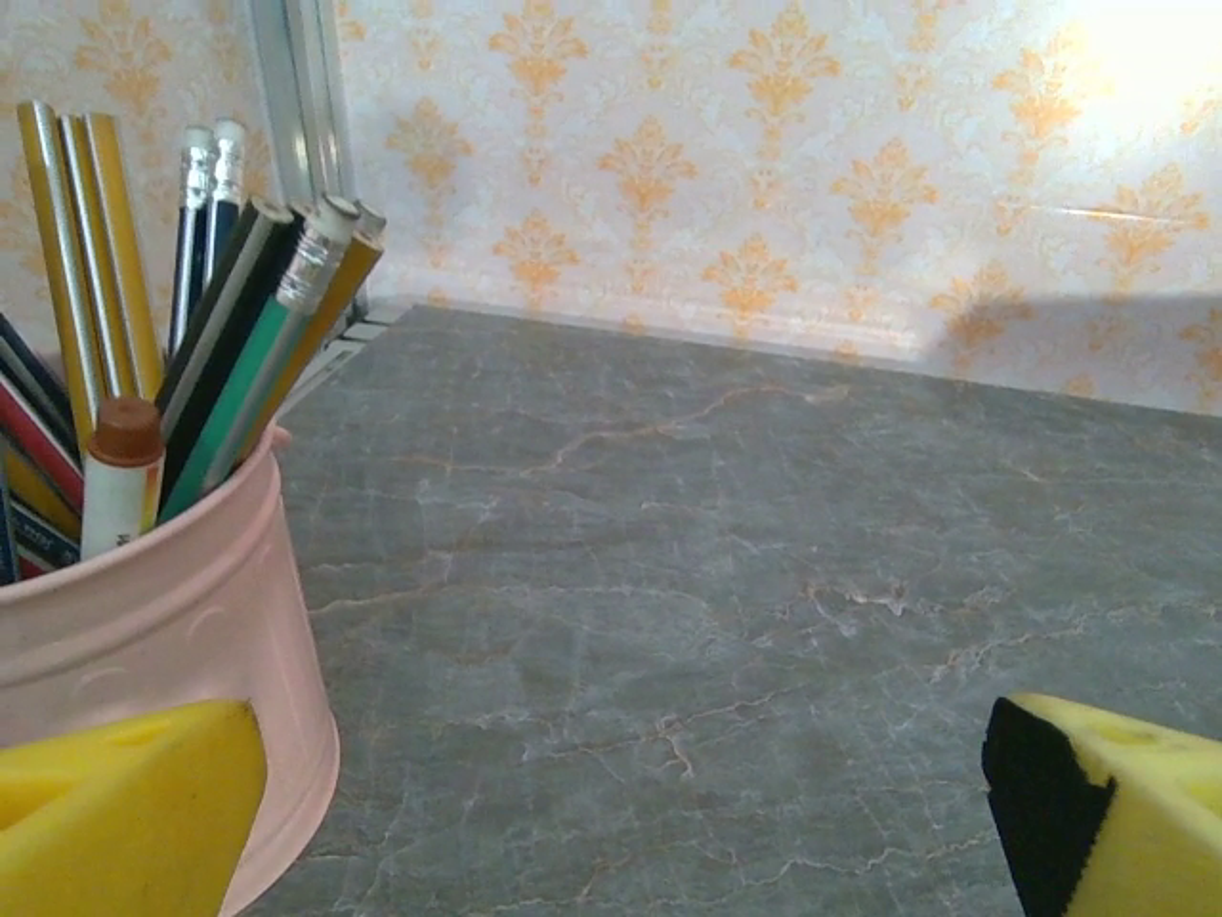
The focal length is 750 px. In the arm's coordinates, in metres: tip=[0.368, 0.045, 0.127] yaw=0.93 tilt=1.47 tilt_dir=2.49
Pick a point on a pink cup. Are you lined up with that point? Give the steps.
Pink cup: at (172, 631)
Where the gripper would land if lowered straight down: below the image
Offset right in the image ~ -0.082 m
Offset up in the image ~ 0.041 m
Image right, in the arm's axes = (cos(yaw), sin(yaw)) = (cos(0.93), sin(0.93)) = (0.598, 0.802)
Image up, in the arm's axes = (-sin(yaw), cos(yaw)) = (-0.802, 0.598)
Move = offset right * image right + offset up * image up = -0.082 * (0.598, 0.802) + 0.041 * (-0.802, 0.598) = (-0.082, -0.041) m
Goal = tip + move = (0.368, 0.045) + (-0.082, -0.041) = (0.286, 0.004) m
Distance to move = sqrt((-0.082)**2 + (-0.041)**2) = 0.092 m
Lined up (within 0.02 m)? 0.092 >= 0.02, so no
